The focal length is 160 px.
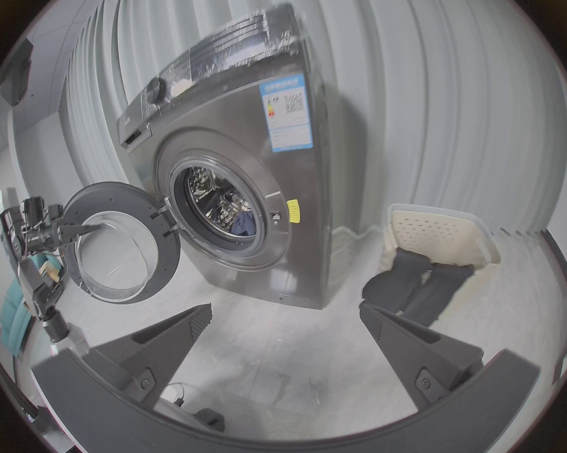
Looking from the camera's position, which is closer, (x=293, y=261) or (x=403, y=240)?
(x=293, y=261)

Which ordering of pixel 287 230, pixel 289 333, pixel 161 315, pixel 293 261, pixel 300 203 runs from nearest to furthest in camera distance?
pixel 300 203 < pixel 287 230 < pixel 293 261 < pixel 289 333 < pixel 161 315

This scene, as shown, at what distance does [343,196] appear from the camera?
2.751 feet

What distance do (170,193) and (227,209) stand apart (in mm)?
385

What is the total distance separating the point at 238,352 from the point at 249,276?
0.32 m

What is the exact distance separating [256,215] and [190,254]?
1.455 feet

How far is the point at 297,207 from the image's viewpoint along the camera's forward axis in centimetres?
31.5

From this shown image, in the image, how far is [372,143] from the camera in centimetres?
58.3

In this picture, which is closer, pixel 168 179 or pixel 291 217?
pixel 291 217

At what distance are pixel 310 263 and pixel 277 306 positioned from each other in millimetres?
358

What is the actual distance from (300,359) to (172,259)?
59.0 cm

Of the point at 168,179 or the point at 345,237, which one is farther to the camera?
the point at 345,237

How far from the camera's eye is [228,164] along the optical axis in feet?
1.01

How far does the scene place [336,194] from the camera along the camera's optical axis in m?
0.81

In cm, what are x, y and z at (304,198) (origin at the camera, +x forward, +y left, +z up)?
(29.7, -4.1, 5.4)

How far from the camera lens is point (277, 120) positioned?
0.717 ft

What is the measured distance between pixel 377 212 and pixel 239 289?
2.783ft

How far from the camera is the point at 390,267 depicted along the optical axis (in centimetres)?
37.2

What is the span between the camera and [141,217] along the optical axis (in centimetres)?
39.8

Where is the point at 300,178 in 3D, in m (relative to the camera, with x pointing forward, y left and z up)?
(0.274, -0.031, 0.085)

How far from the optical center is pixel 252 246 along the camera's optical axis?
0.45m

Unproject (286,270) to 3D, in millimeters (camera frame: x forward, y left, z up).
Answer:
(466, -10, -131)

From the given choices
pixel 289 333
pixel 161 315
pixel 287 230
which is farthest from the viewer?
pixel 161 315
